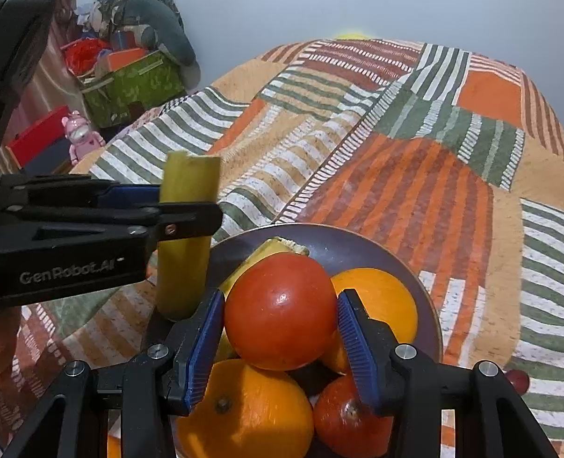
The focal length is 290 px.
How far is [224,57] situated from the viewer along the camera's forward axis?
1345mm

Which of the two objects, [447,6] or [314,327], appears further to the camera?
[447,6]

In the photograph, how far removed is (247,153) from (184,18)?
146.1cm

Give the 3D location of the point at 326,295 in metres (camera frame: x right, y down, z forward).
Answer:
(0.018, 0.026, 0.111)

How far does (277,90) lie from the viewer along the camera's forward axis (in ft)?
1.385

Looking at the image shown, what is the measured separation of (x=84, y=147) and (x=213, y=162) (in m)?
0.918

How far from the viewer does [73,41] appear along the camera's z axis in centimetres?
119.5

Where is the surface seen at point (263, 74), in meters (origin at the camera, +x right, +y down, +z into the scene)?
(-0.032, -0.269, 0.453)

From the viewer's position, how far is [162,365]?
0.069 m

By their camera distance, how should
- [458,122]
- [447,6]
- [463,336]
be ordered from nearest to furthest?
[463,336] < [458,122] < [447,6]

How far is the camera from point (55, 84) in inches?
43.66

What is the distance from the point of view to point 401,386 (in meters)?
0.063

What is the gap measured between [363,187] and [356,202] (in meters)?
0.021

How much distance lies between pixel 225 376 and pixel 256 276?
51 millimetres

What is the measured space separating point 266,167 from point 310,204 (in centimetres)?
6.0

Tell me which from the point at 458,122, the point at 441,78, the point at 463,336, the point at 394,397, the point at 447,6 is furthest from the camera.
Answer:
the point at 447,6

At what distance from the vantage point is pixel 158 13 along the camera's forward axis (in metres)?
1.092

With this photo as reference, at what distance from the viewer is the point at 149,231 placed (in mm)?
104

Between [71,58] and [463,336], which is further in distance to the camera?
[71,58]

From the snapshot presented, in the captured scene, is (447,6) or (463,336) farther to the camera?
(447,6)

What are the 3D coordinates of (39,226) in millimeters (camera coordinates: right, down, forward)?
(-78, 0, 69)

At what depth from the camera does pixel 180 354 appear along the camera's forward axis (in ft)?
0.247

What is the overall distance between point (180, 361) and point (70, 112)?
110.2 cm
